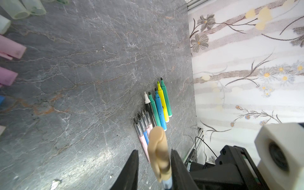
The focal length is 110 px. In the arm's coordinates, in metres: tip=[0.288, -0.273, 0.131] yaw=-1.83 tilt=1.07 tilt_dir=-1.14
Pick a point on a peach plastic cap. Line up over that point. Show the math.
Peach plastic cap: pixel (157, 148)
Going straight down, the gripper lands at: (90, 136)
Offset right in the image: about -0.019 m (measured in the arm's xy plane; from this camera angle, the point appears right of the landing spot)
Offset up in the image: about 0.014 m (measured in the arm's xy plane; from this camera angle, the point appears below the landing spot)
Image right, in the arm's axes = (cos(yaw), sin(yaw)) = (cos(-1.83), sin(-1.83)) = (-0.256, -0.967)
Image up, in the arm's axes = (-sin(yaw), cos(yaw)) = (0.967, -0.256)
Move = offset right * image right + offset up * image up = -0.019 * (-0.256, -0.967) + 0.014 * (0.967, -0.256) = (0.018, 0.015) m
Target = tip + move = (0.288, -0.273) + (0.018, 0.015) = (0.306, -0.258) m
Distance to move = sqrt(0.018^2 + 0.015^2) = 0.023 m
Already lined up (within 0.02 m)? 0.023 >= 0.02, so no
